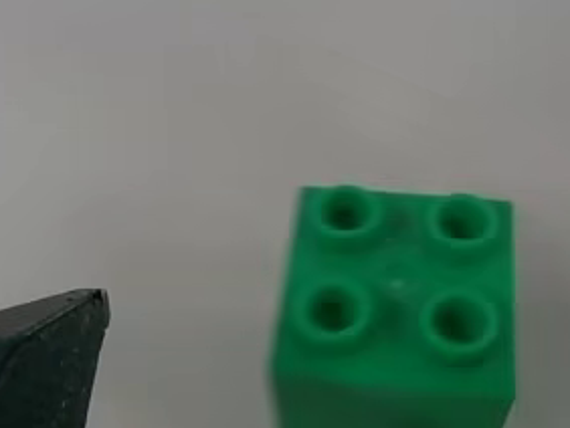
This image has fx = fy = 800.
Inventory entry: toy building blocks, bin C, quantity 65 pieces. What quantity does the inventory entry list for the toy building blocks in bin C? The entry lists 65 pieces.
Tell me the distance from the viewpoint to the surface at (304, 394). 10 cm.
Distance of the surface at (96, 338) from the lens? 10 cm.
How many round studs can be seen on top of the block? Four studs
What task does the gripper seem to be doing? Reaching for a toy block
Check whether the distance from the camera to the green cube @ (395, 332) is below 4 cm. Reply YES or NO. NO.
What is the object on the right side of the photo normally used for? It is normally used as a toy for building things by stacking pieces together.
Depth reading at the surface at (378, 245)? 11 cm.
